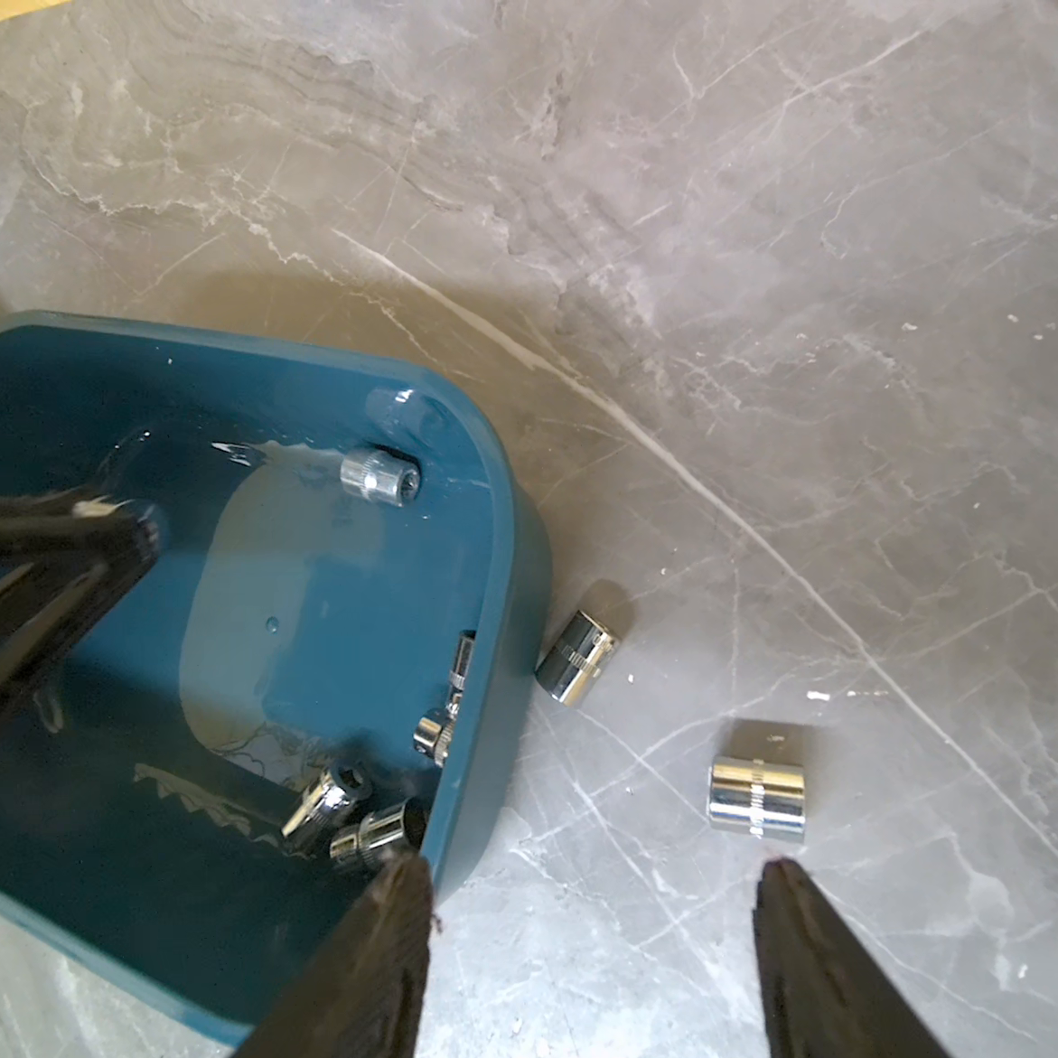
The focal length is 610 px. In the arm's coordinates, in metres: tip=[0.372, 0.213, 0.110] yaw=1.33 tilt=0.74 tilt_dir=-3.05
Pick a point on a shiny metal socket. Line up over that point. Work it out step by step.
Shiny metal socket: pixel (753, 788)
Where the gripper would land: (671, 796)
Gap right in the picture ≈ 0.025 m
Gap up in the picture ≈ 0.005 m
Picture right, in the arm's axes = (cos(yaw), sin(yaw)) = (cos(1.33), sin(1.33)) = (0.238, 0.971)
Picture up, in the arm's axes = (-sin(yaw), cos(yaw)) = (-0.971, 0.238)
Move = gap right * picture right + gap up * picture up = 0.025 * (0.238, 0.971) + 0.005 * (-0.971, 0.238) = (0.001, 0.025) m
Goal = tip + move = (0.372, 0.213) + (0.001, 0.025) = (0.373, 0.238) m
Length of the move = sqrt(0.001^2 + 0.025^2) = 0.025 m
Already lined up (within 0.02 m)? 0.025 >= 0.02, so no
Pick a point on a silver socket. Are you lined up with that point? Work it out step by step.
Silver socket: pixel (379, 476)
Where the gripper would land: (671, 796)
Gap right in the picture ≈ -0.100 m
Gap up in the picture ≈ 0.099 m
Picture right, in the arm's axes = (cos(yaw), sin(yaw)) = (cos(1.33), sin(1.33)) = (0.238, 0.971)
Picture up, in the arm's axes = (-sin(yaw), cos(yaw)) = (-0.971, 0.238)
Move = gap right * picture right + gap up * picture up = -0.100 * (0.238, 0.971) + 0.099 * (-0.971, 0.238) = (-0.120, -0.074) m
Goal = tip + move = (0.372, 0.213) + (-0.120, -0.074) = (0.252, 0.139) m
Length of the move = sqrt((-0.120)^2 + (-0.074)^2) = 0.141 m
Lined up (within 0.02 m)? 0.141 >= 0.02, so no
